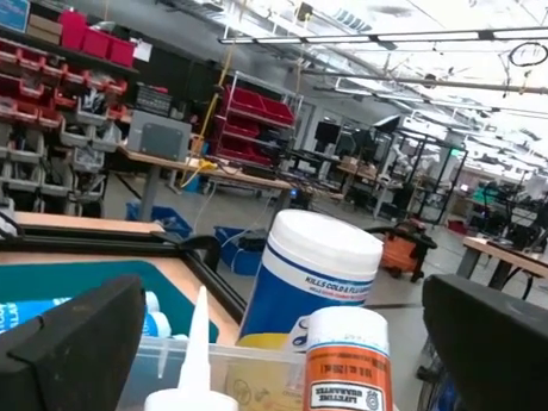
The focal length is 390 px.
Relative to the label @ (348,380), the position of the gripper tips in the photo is higher.
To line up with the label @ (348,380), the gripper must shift right.
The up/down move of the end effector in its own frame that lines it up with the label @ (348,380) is 8.9 cm down.
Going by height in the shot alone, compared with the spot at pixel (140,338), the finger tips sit higher.
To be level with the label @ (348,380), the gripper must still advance 5.6 cm.
